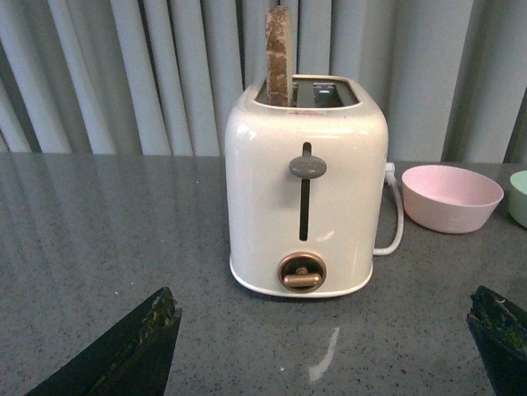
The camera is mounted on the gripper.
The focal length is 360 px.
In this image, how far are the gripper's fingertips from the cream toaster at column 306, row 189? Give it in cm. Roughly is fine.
16 centimetres
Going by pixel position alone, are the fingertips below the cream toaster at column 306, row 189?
yes
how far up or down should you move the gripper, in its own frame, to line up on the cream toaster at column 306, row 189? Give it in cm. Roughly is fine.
down 4 centimetres
